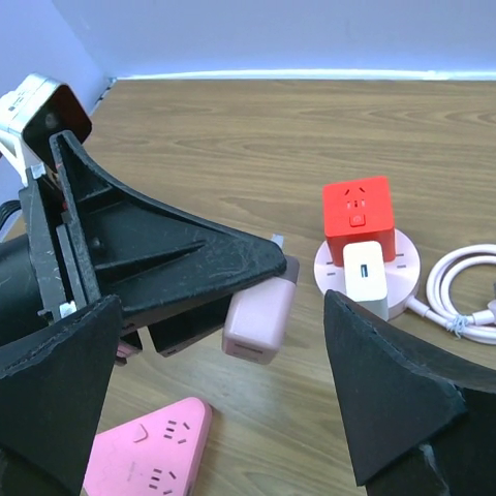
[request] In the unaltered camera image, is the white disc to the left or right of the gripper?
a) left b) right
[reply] b
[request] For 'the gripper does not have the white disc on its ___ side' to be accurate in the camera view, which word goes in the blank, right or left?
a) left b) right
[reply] a
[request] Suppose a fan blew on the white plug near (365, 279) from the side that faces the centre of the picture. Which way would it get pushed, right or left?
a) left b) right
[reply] b
